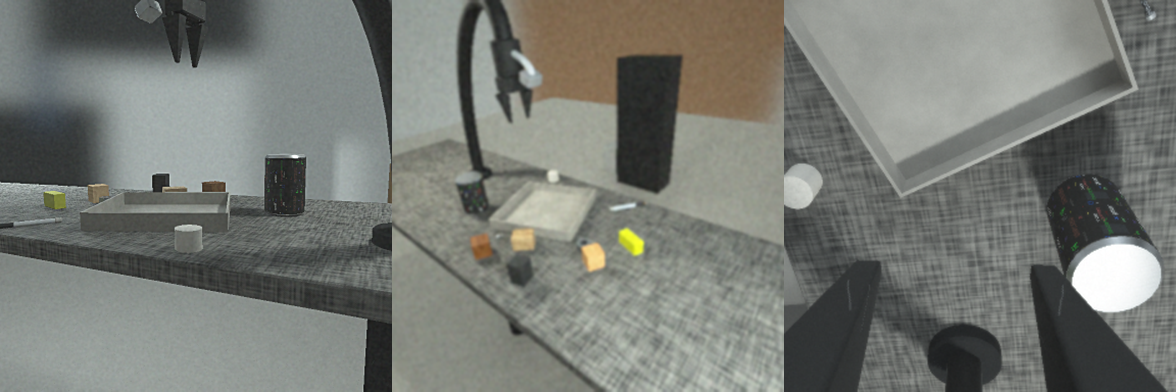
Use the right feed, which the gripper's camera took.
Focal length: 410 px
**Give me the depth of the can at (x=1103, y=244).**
Looks like 31 centimeters.

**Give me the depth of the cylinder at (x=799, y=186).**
Looks like 38 centimeters.

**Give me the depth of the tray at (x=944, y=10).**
Looks like 33 centimeters.

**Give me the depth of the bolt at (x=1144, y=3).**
Looks like 32 centimeters.

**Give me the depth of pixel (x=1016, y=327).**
Looks like 51 centimeters.

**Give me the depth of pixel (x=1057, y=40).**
Looks like 34 centimeters.

